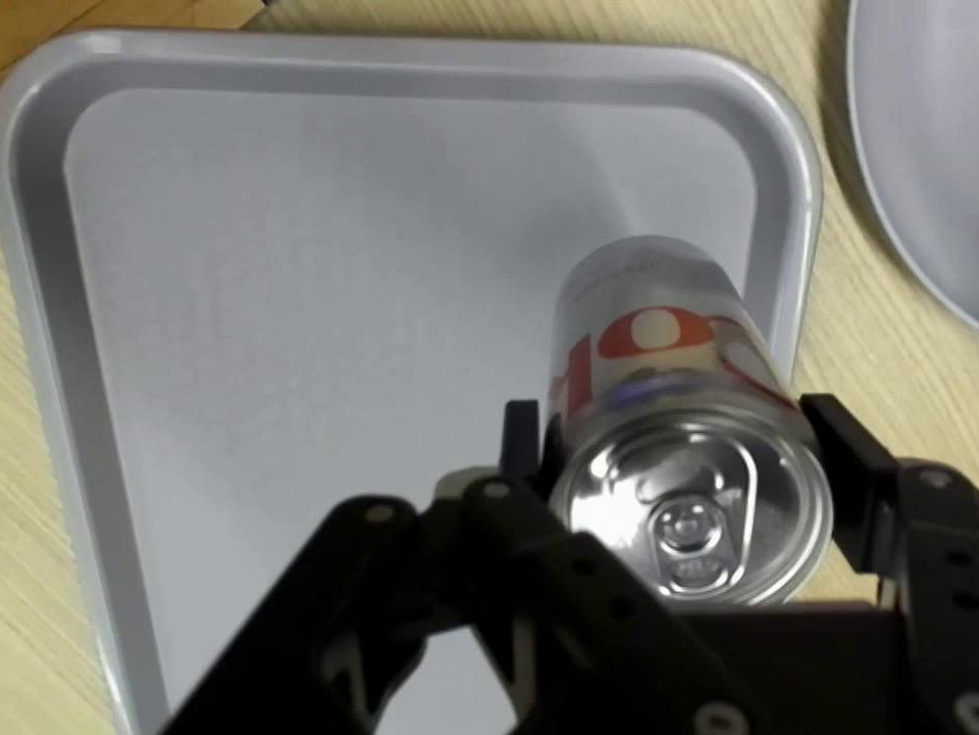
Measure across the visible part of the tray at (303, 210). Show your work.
Real span ≈ 31.5 cm
Edge pixels: (39, 400), (818, 217)
Span in the image = √((818 - 39)² + (400 - 217)²) = 800 px
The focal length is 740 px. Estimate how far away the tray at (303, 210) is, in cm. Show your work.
Depth = focal length × real span / span in the image = 740 × 31.5 / 800 = 29.1 cm
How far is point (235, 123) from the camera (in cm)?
27.7
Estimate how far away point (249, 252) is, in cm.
29.6
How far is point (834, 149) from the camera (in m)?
0.275
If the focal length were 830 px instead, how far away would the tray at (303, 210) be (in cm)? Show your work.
Depth = focal length × real span / span in the image = 830 × 31.5 / 800 = 32.7 cm
